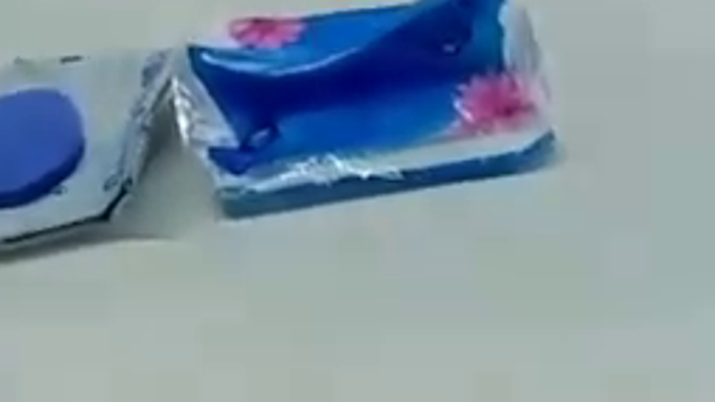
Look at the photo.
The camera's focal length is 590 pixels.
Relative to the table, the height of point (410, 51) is 2.3 centimetres.
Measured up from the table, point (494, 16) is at 3.2 centimetres.
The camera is 16.3 centimetres above the table.
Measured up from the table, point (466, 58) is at 1.5 centimetres.
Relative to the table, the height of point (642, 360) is 0.0 centimetres.
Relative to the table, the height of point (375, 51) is 2.7 centimetres.
